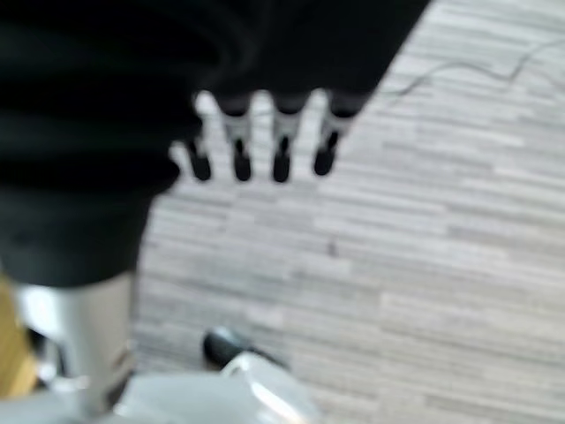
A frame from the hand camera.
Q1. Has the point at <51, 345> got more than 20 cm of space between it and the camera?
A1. No.

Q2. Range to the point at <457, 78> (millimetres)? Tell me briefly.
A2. The range from the camera to the point at <457, 78> is 977 mm.

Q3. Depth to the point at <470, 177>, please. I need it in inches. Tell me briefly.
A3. The estimated depth of the point at <470, 177> from the camera is 31.1 in.

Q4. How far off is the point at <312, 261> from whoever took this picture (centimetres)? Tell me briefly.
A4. The point at <312, 261> sits 68.8 cm from the camera.

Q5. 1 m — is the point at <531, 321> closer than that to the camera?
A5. Yes.

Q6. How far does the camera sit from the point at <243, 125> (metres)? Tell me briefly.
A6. From the viewpoint of this photo, the point at <243, 125> is 0.130 m away.

